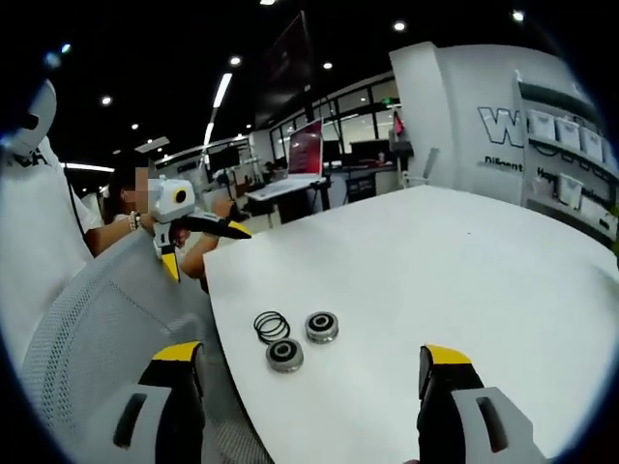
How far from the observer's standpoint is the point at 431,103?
4.395ft

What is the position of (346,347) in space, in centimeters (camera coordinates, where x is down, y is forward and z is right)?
(12.0, 21.3, 4.0)

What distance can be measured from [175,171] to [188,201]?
4694mm

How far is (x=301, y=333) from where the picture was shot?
24.3 cm

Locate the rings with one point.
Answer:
[272,324]

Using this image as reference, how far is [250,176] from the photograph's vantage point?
12.431 ft

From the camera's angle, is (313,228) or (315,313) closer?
(315,313)

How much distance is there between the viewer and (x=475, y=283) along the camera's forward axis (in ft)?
0.812

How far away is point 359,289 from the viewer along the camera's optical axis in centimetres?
30.4

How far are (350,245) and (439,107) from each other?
1849 millimetres

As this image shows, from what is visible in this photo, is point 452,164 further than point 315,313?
Yes

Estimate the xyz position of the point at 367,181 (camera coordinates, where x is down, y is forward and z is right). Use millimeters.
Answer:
(-612, 1890, 534)

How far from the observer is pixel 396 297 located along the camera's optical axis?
271 mm

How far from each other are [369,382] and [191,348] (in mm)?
168

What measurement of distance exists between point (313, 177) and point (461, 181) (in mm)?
1471

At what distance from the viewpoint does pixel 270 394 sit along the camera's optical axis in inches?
6.56

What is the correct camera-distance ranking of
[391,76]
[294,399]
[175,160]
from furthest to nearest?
[175,160] → [391,76] → [294,399]

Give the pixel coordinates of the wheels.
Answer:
(283, 356)

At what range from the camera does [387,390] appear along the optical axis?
0.153 metres
